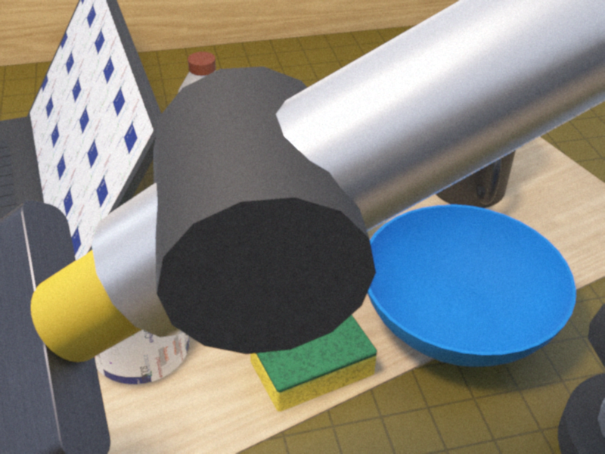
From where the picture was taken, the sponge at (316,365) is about 644 mm away.
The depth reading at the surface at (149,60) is 1100 mm.
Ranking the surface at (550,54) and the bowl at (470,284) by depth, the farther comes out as the bowl at (470,284).
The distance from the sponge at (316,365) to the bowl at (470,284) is 203 mm.
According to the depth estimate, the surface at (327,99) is 317 mm from the camera.
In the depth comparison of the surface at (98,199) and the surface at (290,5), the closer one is the surface at (98,199).
